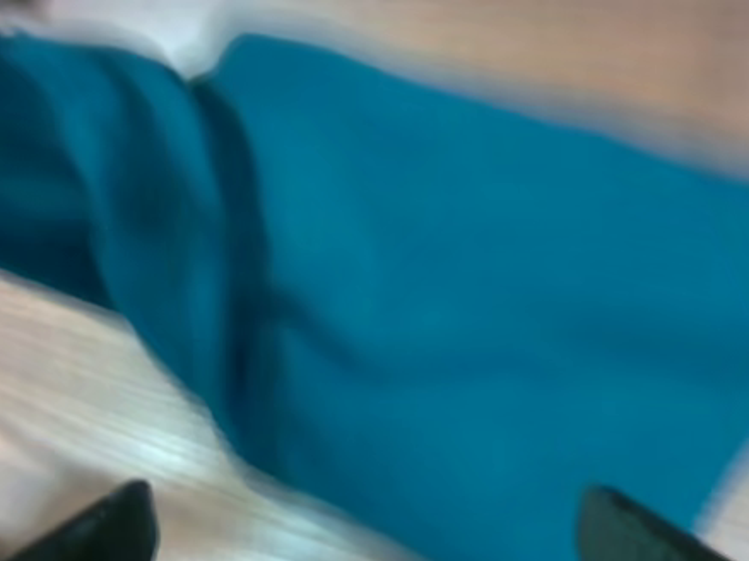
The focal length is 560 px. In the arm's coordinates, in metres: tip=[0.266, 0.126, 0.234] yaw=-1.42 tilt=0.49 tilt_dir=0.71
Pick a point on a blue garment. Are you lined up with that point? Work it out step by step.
Blue garment: pixel (479, 310)
Where the gripper would land: (491, 357)
Error right in the image: about -0.007 m
Error up in the image: about 0.028 m
Image right, in the arm's axes = (cos(yaw), sin(yaw)) = (cos(-1.42), sin(-1.42)) = (0.150, -0.989)
Image up, in the arm's axes = (-sin(yaw), cos(yaw)) = (0.989, 0.150)
Move = error right * image right + error up * image up = -0.007 * (0.150, -0.989) + 0.028 * (0.989, 0.150) = (0.027, 0.011) m
New position = tip + move = (0.266, 0.126) + (0.027, 0.011) = (0.293, 0.137) m
Distance to move = sqrt(0.027^2 + 0.011^2) = 0.029 m
Lined up (within 0.02 m)? 0.029 >= 0.02, so no
